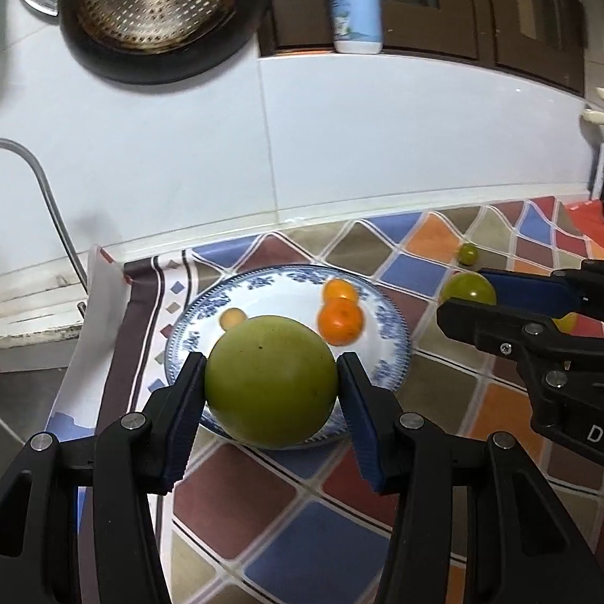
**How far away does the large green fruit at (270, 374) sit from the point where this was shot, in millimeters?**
Close to 97mm.

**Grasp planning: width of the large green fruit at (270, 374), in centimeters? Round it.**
About 5cm.

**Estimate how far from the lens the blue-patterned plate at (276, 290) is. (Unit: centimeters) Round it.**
Estimated at 35cm.

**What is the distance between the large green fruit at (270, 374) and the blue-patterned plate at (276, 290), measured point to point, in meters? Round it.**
I get 0.25m.

